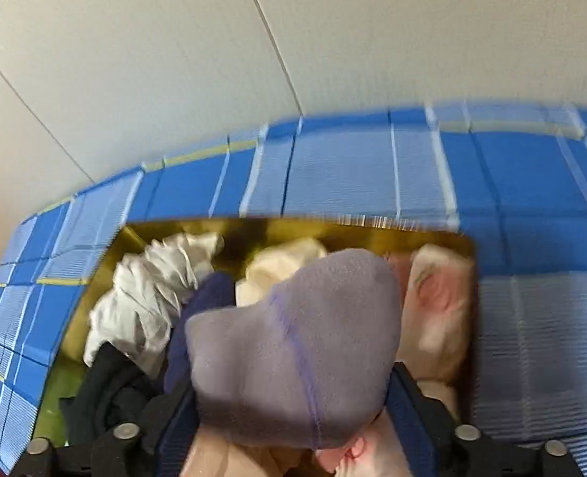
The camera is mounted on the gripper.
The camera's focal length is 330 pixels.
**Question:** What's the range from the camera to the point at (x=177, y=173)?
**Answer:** Approx. 37.0 centimeters

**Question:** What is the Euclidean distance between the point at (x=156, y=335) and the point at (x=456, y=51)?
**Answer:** Approx. 38.6 centimeters

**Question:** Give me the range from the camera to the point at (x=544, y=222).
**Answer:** Approx. 20.4 centimeters

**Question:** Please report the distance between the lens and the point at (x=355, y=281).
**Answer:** Approx. 9.7 centimeters

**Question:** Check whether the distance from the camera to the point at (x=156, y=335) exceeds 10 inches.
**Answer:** Nope

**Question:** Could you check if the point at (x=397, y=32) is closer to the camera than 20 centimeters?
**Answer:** Nope

